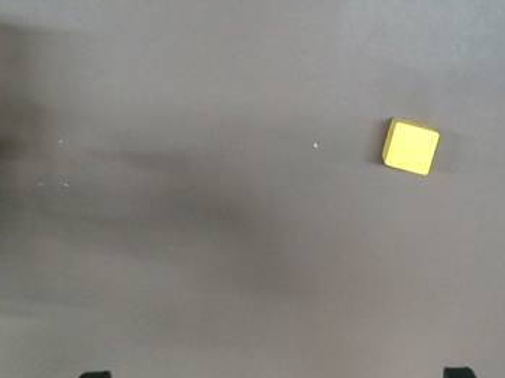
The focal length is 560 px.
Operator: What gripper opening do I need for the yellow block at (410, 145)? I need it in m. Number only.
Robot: 0.054
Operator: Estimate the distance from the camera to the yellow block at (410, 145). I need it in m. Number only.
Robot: 0.619
